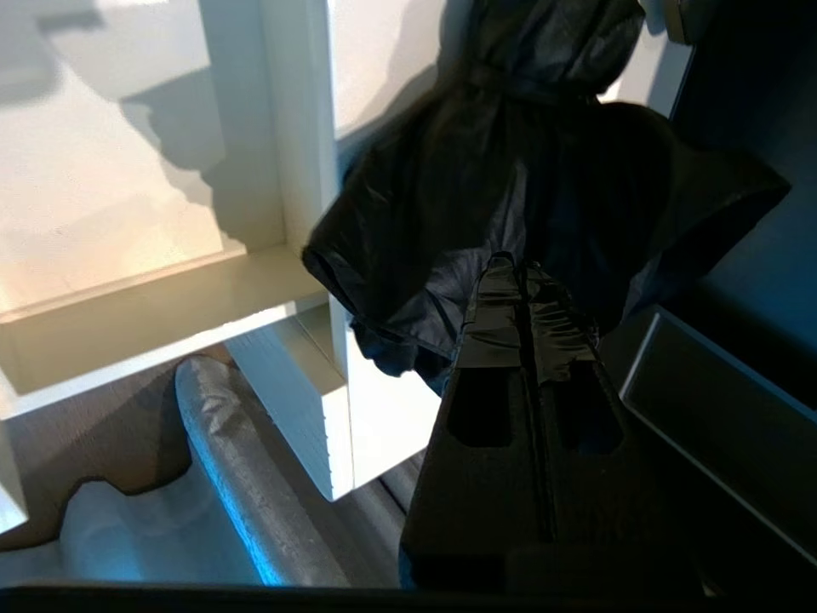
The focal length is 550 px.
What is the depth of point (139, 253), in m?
0.334
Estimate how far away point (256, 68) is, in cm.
31.5
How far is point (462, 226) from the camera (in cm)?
23.0
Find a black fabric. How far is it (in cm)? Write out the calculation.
Location: (536, 173)
Endpoints: (432, 94), (619, 322)
Span in the image = sqrt((619 - 432)**2 + (322 - 94)**2) = 295 px
Real span ~ 13.8 cm
Distance from the camera = focal length * real span / span in the image = 550 * 13.8 / 295 = 25.7 cm
